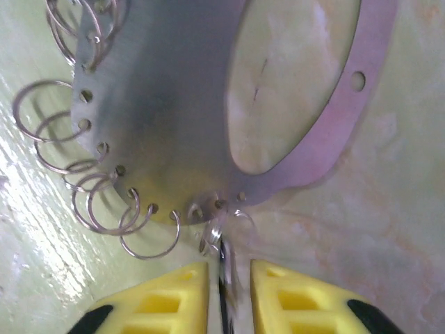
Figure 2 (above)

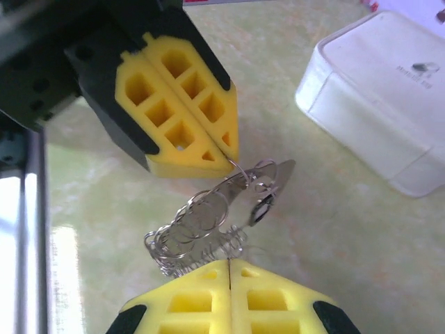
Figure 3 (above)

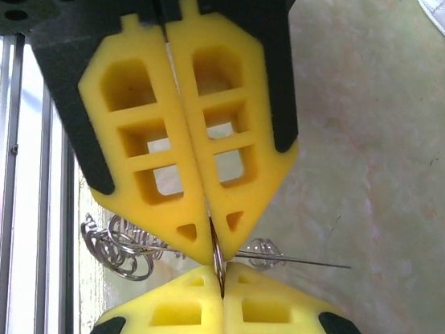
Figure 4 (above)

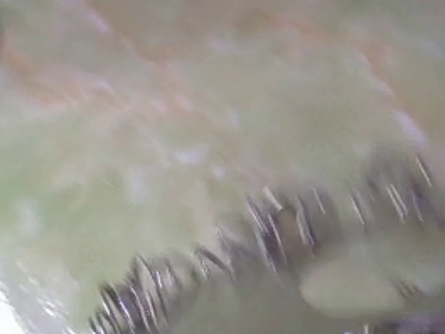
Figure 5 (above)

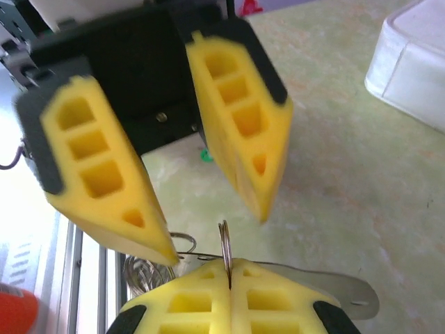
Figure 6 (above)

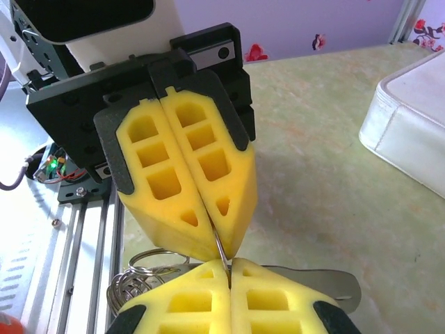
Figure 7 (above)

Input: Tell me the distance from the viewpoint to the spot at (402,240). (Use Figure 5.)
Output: around 26.3 centimeters
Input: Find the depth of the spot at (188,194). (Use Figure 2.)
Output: around 11.2 centimeters
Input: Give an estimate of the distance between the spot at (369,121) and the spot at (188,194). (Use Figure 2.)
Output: around 9.3 centimeters
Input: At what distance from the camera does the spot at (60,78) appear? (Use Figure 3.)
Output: around 11.3 centimeters
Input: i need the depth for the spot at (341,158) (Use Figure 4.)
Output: around 29.7 centimeters
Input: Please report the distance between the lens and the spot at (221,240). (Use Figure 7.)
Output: around 9.0 centimeters
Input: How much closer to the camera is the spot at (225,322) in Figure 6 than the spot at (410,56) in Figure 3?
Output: 33.8 centimeters
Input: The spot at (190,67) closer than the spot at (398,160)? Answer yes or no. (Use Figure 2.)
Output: yes
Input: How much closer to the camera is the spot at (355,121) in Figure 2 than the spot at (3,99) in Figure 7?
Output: 44.6 centimeters
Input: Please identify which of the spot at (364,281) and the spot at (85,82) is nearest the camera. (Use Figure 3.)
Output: the spot at (85,82)
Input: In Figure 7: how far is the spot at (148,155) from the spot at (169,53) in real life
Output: around 5.5 centimeters
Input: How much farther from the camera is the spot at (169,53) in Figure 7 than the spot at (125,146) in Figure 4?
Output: 5.6 centimeters
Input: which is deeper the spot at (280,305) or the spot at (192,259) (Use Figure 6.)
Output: the spot at (192,259)
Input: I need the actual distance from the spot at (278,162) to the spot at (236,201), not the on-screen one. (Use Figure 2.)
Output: around 2.5 centimeters
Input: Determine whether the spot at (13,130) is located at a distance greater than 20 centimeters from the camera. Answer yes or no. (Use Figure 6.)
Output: yes
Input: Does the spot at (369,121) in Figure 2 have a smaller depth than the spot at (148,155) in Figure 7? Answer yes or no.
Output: no
